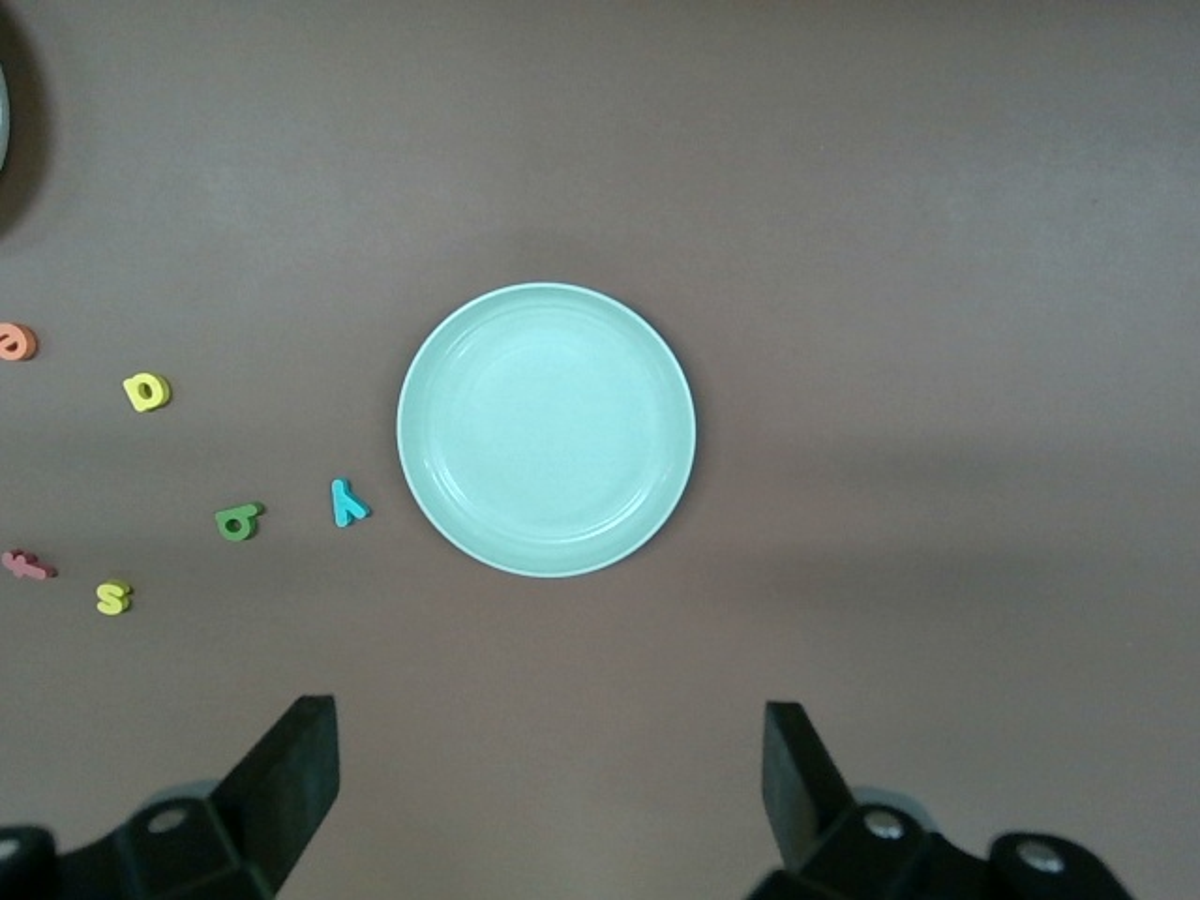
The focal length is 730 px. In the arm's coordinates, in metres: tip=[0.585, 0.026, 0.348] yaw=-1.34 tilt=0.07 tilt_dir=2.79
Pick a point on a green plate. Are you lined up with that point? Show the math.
Green plate: at (548, 417)
Going straight down, the gripper lands at: (603, 452)
Error right in the picture ≈ -0.037 m
Error up in the picture ≈ 0.025 m
Picture right, in the arm's axes = (cos(yaw), sin(yaw)) = (cos(-1.34), sin(-1.34)) = (0.229, -0.973)
Picture up, in the arm's axes = (-sin(yaw), cos(yaw)) = (0.973, 0.229)
Move = error right × picture right + error up × picture up = -0.037 × (0.229, -0.973) + 0.025 × (0.973, 0.229) = (0.016, 0.042) m
New position = tip + move = (0.585, 0.026) + (0.016, 0.042) = (0.601, 0.068) m
Distance to move = √(0.016² + 0.042²) = 0.045 m
Lined up (within 0.02 m)? 0.045 ≥ 0.02, so no
